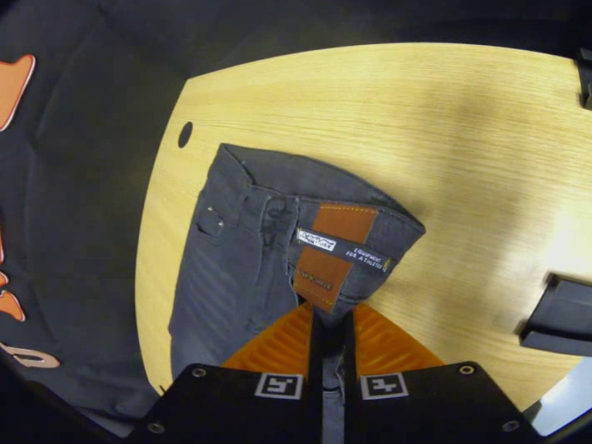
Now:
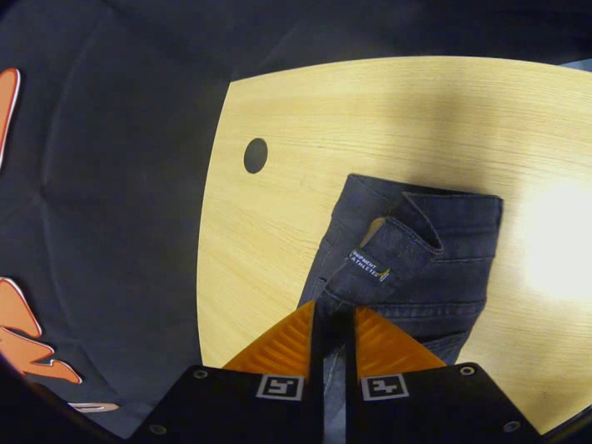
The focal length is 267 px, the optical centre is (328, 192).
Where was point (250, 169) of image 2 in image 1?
[180, 145]
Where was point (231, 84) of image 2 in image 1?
[188, 80]
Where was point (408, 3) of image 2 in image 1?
[359, 15]
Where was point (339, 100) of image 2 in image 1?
[238, 91]
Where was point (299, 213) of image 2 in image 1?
[196, 175]
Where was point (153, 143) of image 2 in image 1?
[120, 120]
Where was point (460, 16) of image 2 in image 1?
[412, 27]
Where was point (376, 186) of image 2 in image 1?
[235, 151]
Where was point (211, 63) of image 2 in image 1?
[174, 64]
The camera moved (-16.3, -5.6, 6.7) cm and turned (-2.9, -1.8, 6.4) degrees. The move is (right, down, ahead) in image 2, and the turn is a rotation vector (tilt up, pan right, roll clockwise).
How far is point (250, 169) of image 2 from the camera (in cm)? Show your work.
Match in image 1: (180, 145)
Lens distortion: too large to triangulate
Estimated depth ≈ 38.9 cm
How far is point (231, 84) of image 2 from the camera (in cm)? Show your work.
Match in image 1: (188, 80)
Lens distortion: too large to triangulate
Estimated depth ≈ 45.7 cm
